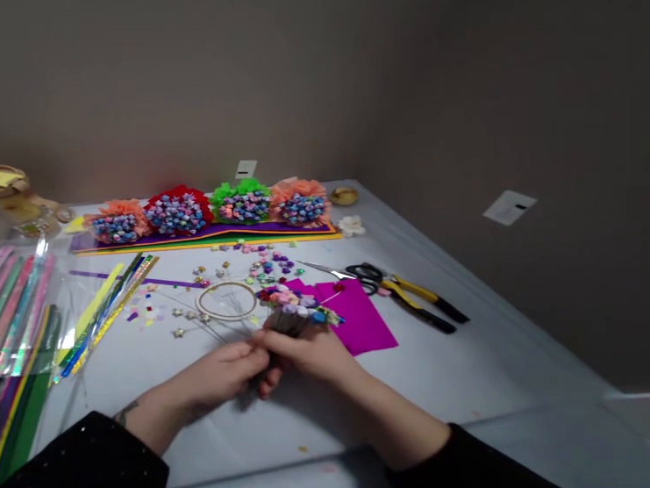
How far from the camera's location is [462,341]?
48.2cm

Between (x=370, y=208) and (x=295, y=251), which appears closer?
(x=295, y=251)

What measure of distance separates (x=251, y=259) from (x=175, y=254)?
0.138 metres

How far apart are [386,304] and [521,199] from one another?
0.885ft

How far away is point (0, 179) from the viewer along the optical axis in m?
0.259

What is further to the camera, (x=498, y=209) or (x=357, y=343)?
(x=498, y=209)

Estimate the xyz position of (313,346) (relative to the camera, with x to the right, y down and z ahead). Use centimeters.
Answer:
(-1.4, 13.7, 30.7)

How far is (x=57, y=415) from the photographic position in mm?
243

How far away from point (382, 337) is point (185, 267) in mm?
317

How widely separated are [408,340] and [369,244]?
8.79 inches

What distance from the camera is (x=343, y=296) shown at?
1.553ft

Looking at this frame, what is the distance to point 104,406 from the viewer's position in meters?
0.268

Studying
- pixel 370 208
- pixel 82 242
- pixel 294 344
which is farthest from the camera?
pixel 370 208

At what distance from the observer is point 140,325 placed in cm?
34.0

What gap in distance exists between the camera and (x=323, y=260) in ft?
1.743

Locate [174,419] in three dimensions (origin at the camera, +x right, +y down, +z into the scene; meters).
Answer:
(-0.134, 0.219, 0.240)

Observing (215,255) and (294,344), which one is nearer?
(294,344)

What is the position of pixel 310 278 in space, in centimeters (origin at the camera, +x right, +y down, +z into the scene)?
(-2.5, 7.6, 48.9)

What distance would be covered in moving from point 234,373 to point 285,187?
1.363 feet

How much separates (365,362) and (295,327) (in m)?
0.152

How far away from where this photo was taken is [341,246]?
1.889 feet

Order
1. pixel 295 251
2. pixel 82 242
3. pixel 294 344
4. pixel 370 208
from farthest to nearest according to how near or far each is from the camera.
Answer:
1. pixel 370 208
2. pixel 295 251
3. pixel 82 242
4. pixel 294 344

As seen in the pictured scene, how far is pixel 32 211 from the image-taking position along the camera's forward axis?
1.083ft
